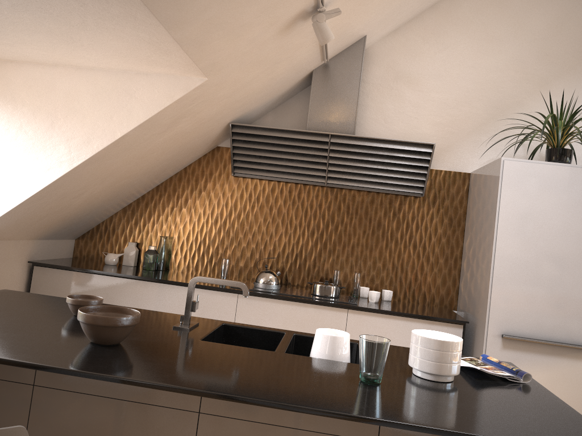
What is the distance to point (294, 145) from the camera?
12.6 ft

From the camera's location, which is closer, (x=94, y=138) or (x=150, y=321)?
(x=150, y=321)

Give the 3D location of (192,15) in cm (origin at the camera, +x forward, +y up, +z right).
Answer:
(225, 81, -44)

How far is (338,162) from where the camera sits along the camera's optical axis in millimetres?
3872

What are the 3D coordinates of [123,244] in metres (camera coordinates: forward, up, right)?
(4.20, -0.40, -1.40)

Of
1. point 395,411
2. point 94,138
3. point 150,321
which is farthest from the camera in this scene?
point 94,138

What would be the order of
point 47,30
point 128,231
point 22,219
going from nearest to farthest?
point 47,30 → point 22,219 → point 128,231

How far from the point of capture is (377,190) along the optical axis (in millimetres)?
3973

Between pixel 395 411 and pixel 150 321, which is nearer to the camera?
pixel 395 411

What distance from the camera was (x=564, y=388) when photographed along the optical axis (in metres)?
3.04

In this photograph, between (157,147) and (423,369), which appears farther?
(157,147)

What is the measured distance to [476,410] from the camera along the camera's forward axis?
4.88 feet

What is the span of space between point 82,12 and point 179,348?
1.46 meters

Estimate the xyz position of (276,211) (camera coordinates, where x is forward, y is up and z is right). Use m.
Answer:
(4.09, -0.12, -0.12)

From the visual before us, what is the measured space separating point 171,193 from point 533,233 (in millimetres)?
2736

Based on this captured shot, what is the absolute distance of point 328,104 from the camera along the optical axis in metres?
3.81

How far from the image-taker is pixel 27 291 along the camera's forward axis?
12.1ft

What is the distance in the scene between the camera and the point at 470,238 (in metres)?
3.73

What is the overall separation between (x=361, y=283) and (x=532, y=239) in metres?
1.34

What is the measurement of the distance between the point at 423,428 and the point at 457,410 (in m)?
0.22

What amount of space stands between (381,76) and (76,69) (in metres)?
2.30

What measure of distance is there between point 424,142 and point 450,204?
0.62 metres

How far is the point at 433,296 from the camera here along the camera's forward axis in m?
3.92
